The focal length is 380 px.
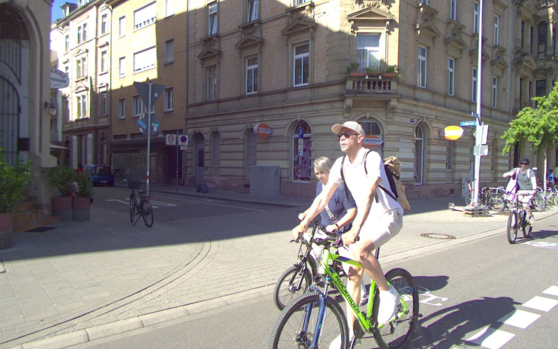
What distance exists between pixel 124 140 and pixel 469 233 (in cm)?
2479

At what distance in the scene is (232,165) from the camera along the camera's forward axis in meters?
22.0

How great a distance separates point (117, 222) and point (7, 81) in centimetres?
433

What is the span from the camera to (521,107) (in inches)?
1025

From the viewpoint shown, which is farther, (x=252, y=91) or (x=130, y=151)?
(x=130, y=151)

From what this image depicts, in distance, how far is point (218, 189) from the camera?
22.1 meters

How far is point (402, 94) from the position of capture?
16.7m

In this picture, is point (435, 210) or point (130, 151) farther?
point (130, 151)

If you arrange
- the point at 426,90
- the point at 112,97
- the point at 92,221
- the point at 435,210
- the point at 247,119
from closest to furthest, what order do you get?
the point at 92,221
the point at 435,210
the point at 426,90
the point at 247,119
the point at 112,97

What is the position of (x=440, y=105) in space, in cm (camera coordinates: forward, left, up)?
(1918, -813, 338)

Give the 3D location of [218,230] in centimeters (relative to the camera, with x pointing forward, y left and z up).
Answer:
(929, 149, -132)

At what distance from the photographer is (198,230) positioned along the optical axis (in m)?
9.51

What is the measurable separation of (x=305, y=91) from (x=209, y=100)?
7322 mm

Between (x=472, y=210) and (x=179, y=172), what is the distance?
1923 cm

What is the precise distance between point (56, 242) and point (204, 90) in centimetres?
1771

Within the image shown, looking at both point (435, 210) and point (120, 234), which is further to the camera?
point (435, 210)

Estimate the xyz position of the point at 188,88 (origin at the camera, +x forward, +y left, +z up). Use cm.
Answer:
(2490, 592, 543)

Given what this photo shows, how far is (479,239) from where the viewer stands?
27.9 ft

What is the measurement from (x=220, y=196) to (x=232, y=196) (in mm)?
592

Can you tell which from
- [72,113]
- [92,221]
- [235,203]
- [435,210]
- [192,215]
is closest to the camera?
[92,221]

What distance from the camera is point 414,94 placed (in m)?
18.1

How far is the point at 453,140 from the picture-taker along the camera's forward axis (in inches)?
832

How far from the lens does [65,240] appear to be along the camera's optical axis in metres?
7.48
